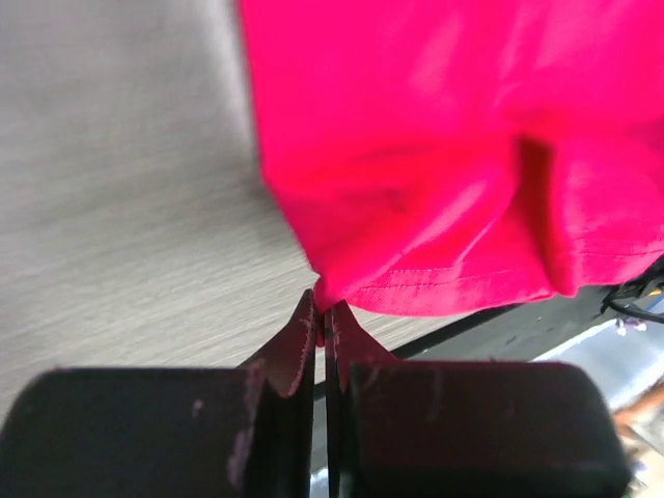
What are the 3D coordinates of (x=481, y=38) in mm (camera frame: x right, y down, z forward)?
(56, -80, 152)

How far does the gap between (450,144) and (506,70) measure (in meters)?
0.037

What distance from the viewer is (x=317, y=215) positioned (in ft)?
0.499

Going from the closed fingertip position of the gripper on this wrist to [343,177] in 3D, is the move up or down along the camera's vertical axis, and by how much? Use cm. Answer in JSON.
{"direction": "up", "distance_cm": 4.6}

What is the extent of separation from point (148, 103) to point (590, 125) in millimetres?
194

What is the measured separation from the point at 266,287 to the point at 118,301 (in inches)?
2.39

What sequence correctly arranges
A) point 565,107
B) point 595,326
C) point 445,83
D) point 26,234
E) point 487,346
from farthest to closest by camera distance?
point 595,326 > point 487,346 > point 565,107 > point 445,83 > point 26,234

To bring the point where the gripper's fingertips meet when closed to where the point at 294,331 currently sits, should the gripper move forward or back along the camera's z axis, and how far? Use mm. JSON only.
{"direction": "back", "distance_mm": 43}

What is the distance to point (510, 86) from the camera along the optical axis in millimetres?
171

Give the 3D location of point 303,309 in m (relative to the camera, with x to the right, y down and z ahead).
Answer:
(-0.009, 0.018, 0.128)

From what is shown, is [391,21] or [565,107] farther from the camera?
[565,107]

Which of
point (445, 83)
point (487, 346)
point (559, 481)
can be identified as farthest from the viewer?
point (487, 346)

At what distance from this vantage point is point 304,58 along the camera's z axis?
0.429 feet

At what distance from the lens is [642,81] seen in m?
0.197

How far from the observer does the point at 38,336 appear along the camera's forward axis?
15.0cm

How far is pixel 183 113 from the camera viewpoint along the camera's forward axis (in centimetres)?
12.6

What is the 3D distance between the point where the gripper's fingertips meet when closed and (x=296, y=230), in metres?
0.028

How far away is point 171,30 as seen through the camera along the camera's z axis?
11.2 cm

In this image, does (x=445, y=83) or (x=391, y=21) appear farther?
(x=445, y=83)

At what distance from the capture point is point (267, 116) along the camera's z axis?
0.137 m

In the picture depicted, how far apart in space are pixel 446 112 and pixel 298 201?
0.071 meters

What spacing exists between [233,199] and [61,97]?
6.1 cm

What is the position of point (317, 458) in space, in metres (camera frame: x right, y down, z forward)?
(-0.012, 0.160, 0.313)

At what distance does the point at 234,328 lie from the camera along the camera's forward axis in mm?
194

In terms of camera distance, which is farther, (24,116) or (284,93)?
(284,93)

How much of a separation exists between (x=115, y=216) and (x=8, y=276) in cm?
3.9

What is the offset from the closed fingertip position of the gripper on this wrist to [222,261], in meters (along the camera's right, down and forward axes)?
(-0.042, -0.014, 0.018)
